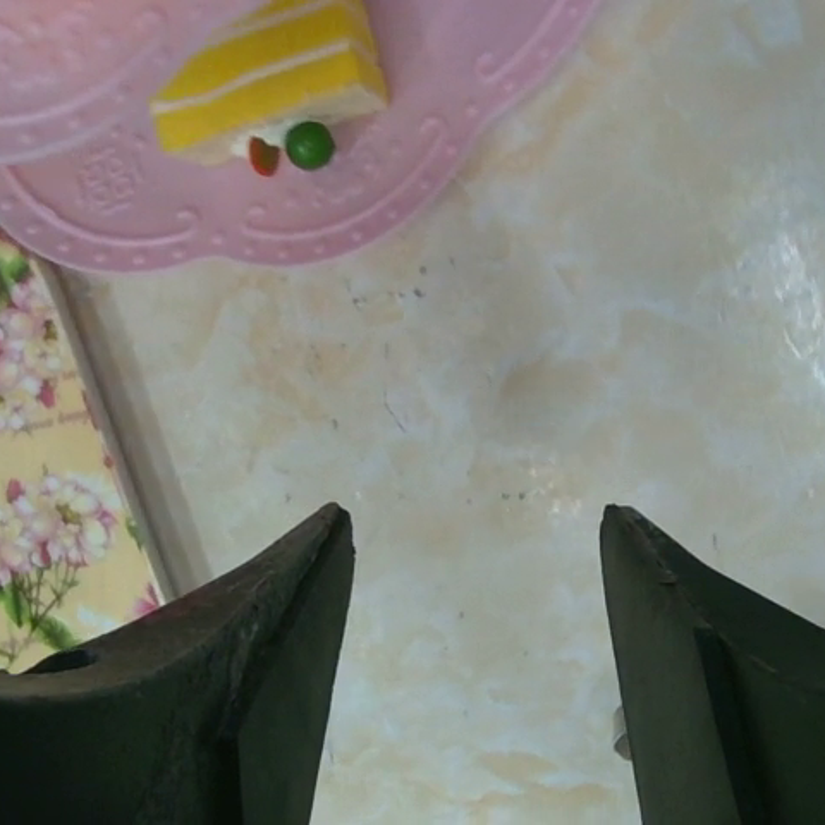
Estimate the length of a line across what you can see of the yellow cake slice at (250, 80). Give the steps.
True size ≈ 6.7 cm
Endpoints: (152, 114), (374, 39)
Size in the image = √((374 − 152)² + (114 − 39)²) = 234 px
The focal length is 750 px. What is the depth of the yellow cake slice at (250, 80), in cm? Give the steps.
Distance = focal length × true size ÷ size in the image = 750 × 6.7 ÷ 234 = 21.5 cm
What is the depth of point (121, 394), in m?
0.267
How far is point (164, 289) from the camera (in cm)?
25.7
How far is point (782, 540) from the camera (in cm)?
24.4
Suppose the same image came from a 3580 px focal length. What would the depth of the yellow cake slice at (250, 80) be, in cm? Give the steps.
Distance = focal length × true size ÷ size in the image = 3580 × 6.7 ÷ 234 = 102.5 cm
